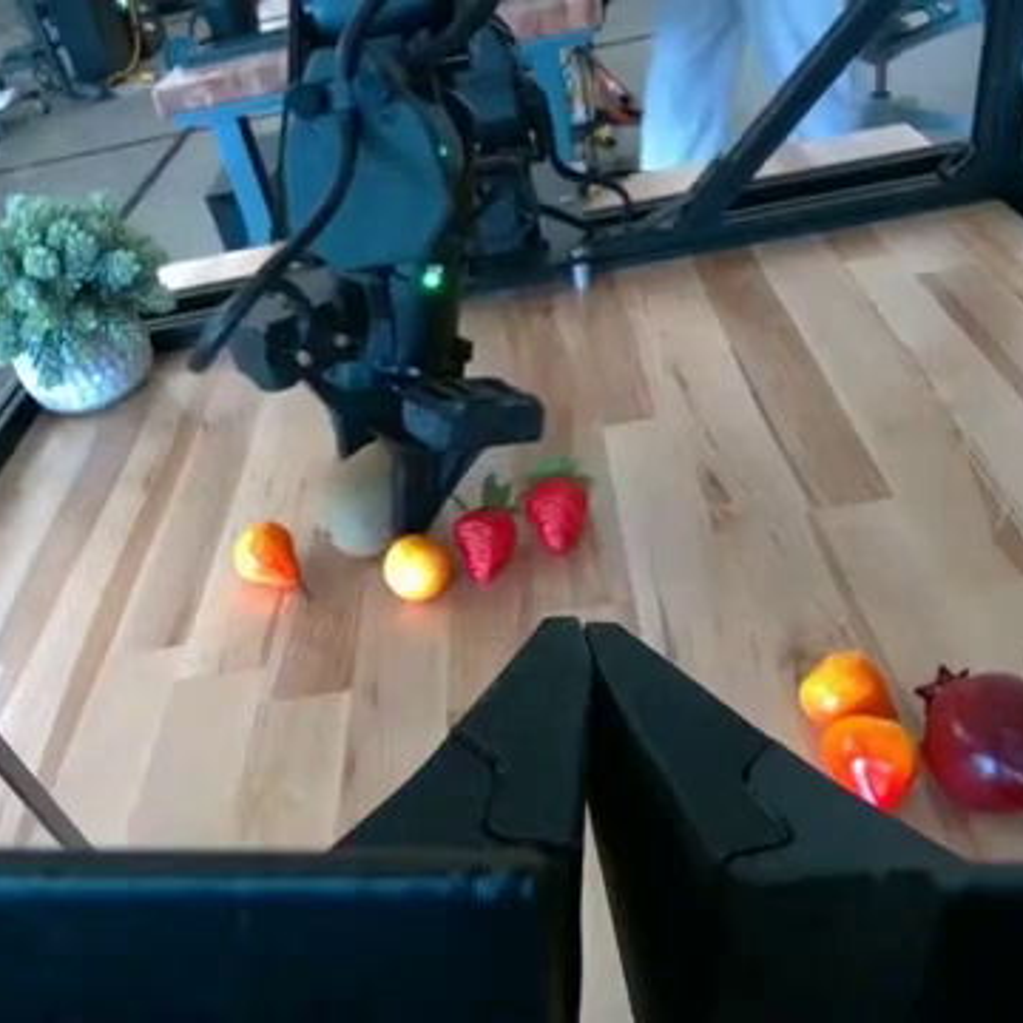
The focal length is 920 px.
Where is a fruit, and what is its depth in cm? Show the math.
Position in the image: (998, 754)
Opposite edges: (997, 674), (997, 811)
Apparent span = 811 - 674 = 137 px
Physical span ≈ 4.5 cm
Distance = focal length * physical span / apparent span = 920 * 4.5 / 137 = 30.2 cm
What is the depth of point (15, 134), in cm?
512.6
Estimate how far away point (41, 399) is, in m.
0.649
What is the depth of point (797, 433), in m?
0.501
